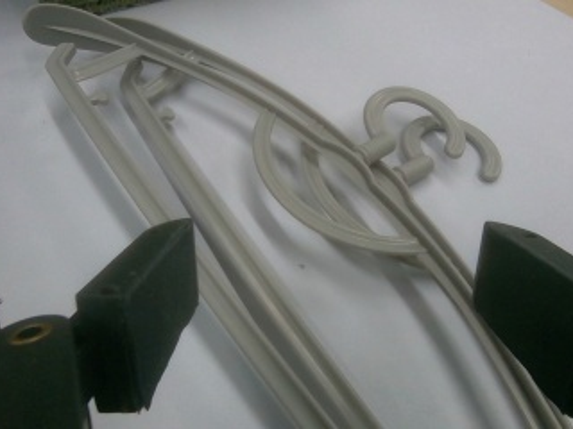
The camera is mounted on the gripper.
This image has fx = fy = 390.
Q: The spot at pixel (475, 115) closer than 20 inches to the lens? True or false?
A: true
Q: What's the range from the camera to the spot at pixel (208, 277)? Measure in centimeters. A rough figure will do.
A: Depth: 19 centimeters.
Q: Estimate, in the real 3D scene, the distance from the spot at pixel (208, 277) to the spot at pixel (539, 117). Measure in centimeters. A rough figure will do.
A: Estimated: 26 centimeters.
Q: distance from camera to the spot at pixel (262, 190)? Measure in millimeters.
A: About 224 millimeters from the camera.
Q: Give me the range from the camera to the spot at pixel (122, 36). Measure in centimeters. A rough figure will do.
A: 26 centimeters or so.
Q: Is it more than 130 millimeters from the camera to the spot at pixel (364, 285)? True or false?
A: true
